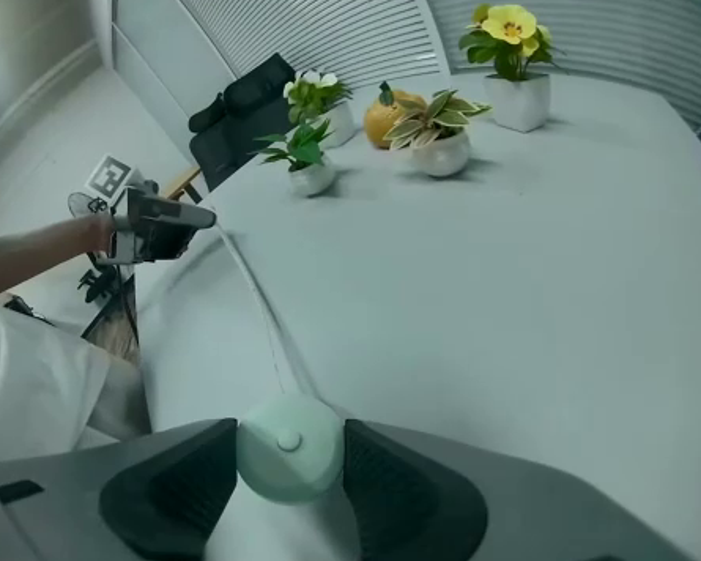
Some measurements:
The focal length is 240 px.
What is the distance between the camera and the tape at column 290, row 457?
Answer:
3.2 inches.
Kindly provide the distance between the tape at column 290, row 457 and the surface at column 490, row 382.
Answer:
4.2 inches.
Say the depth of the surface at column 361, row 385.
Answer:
5.4 inches.
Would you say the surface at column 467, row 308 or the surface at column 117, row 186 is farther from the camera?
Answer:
The surface at column 117, row 186.
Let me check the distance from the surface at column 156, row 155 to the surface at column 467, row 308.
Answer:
146.5 inches.
